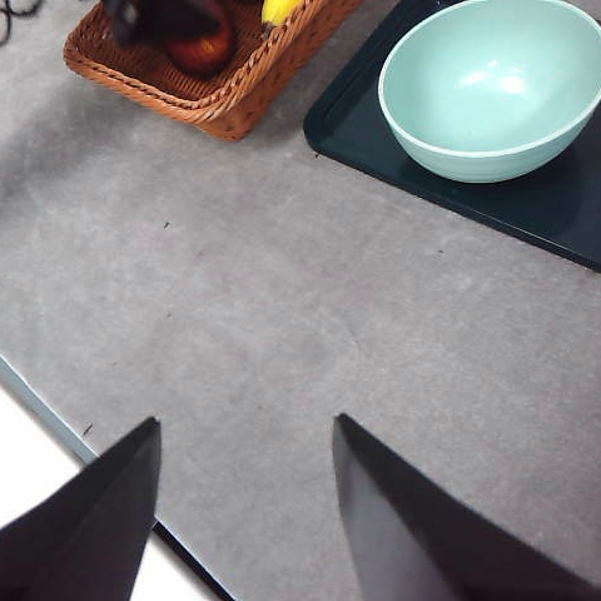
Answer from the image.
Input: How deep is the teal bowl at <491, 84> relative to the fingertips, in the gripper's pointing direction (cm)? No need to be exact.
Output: I'd say 29 centimetres.
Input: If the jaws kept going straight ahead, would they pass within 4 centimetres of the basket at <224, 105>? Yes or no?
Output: no
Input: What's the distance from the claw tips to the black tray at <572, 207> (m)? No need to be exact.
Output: approx 0.29 metres
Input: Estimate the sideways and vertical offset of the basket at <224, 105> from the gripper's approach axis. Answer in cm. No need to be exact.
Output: Aligning the claw with the basket at <224, 105> in the gripper frame takes 1 centimetre left and 6 centimetres up.
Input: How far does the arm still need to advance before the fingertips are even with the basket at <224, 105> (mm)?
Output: Around 289 millimetres to go.
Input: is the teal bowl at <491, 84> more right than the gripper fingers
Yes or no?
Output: yes
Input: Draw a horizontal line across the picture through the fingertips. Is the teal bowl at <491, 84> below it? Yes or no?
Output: No.
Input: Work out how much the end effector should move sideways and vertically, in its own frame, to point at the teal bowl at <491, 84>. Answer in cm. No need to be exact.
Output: It's 16 centimetres right and 7 centimetres up in the gripper's frame.
